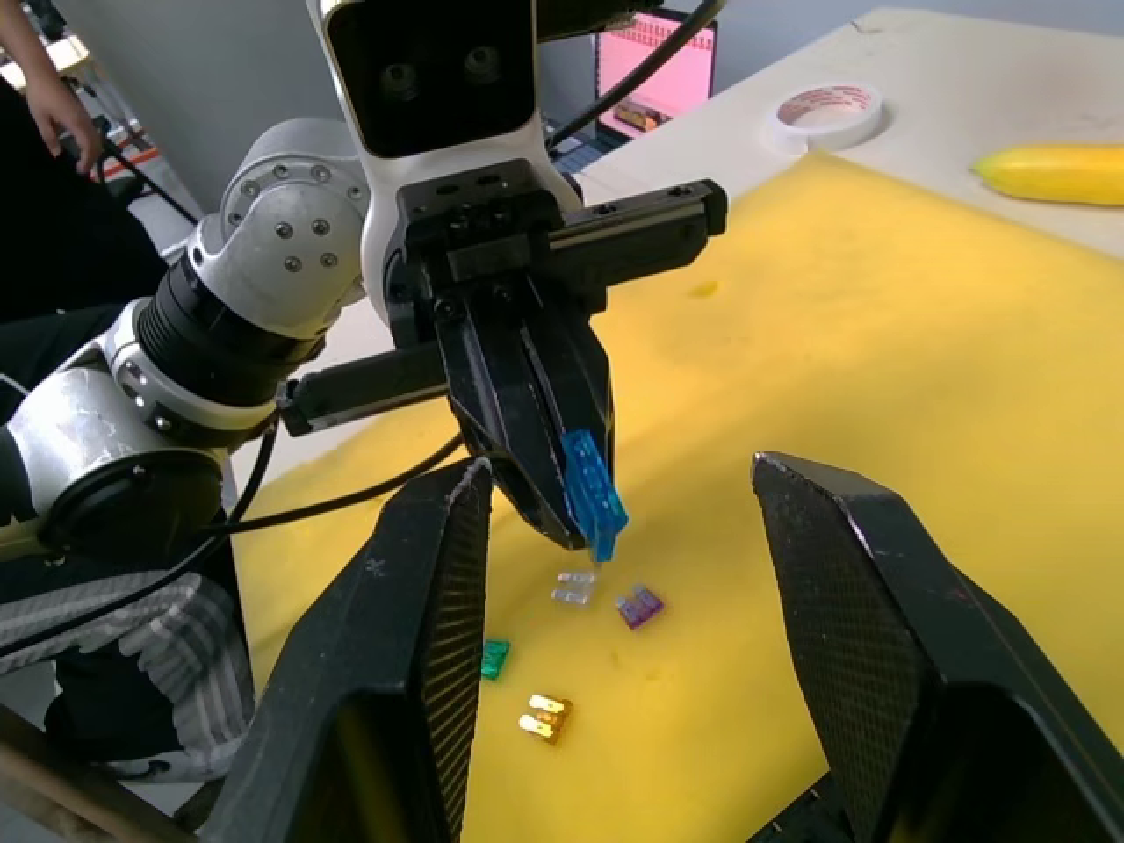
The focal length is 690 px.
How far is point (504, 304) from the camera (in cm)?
15.0
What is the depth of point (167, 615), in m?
0.68
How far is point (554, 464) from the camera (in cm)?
11.5
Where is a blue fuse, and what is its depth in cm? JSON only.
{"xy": [599, 513], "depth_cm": 10.3}
